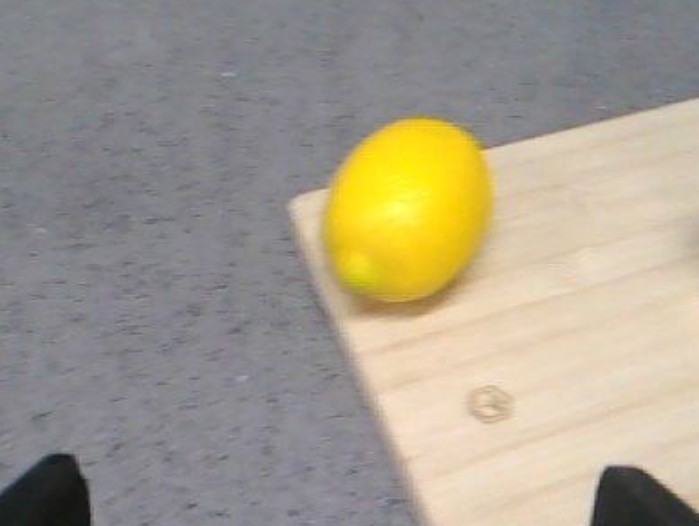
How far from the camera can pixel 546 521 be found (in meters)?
0.310

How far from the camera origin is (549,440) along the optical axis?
0.332m

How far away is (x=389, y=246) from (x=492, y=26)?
26.7 cm

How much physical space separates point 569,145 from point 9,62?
1.048ft

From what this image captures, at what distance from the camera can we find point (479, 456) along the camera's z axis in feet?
1.073

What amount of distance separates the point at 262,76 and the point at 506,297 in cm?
21.5

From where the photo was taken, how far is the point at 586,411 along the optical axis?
0.341 m

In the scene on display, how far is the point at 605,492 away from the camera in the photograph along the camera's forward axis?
108 millimetres

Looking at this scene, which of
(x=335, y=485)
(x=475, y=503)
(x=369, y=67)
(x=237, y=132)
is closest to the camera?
(x=475, y=503)

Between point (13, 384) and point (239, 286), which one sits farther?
point (239, 286)

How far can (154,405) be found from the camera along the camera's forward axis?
1.184 ft

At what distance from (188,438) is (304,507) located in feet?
0.180

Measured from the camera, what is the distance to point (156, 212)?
1.430 ft

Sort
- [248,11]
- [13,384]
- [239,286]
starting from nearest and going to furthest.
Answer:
[13,384], [239,286], [248,11]

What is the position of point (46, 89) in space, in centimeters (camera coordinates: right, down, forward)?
(-17.0, -9.7, 50.1)

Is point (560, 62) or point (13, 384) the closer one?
point (13, 384)

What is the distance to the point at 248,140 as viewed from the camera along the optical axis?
0.475 metres

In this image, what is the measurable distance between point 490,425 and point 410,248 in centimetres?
7.3

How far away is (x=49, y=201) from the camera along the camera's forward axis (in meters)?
0.439

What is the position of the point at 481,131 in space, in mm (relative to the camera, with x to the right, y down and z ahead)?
(71, -71, 482)

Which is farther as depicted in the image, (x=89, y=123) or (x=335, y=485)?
(x=89, y=123)

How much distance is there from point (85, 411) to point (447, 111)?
0.254m

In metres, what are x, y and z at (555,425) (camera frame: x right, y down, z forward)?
(0.078, 0.061, 0.336)
